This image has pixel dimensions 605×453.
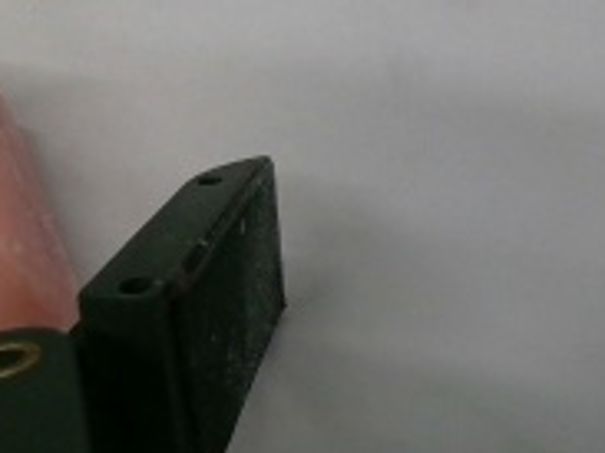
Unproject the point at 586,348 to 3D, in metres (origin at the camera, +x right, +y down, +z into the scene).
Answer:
(0.041, 0.018, 0.100)

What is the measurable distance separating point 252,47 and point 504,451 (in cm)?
8.0

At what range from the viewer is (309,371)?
0.11 meters

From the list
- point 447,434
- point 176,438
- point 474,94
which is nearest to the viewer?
point 176,438

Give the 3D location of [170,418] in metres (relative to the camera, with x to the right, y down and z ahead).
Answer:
(-0.011, 0.017, 0.069)

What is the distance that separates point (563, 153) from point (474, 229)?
20 mm

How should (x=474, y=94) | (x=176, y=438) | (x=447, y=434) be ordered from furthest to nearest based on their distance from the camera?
(x=474, y=94) → (x=447, y=434) → (x=176, y=438)

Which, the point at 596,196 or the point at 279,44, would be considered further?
the point at 279,44

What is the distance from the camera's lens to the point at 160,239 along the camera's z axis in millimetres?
75

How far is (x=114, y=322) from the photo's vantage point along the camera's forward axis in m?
0.07

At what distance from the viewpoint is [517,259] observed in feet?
0.35

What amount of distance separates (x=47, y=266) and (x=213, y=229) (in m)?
0.03

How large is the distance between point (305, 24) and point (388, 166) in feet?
0.11

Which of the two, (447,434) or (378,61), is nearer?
(447,434)

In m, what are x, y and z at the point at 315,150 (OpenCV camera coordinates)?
(0.002, -0.013, 0.120)

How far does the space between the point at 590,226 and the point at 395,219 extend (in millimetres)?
31

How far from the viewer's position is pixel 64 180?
12.6 centimetres

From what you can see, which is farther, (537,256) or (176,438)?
(537,256)

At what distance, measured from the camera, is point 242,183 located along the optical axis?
8.5cm

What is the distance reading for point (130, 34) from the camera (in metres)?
0.14

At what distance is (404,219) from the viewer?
0.11 meters

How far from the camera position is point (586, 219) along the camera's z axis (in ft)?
0.35
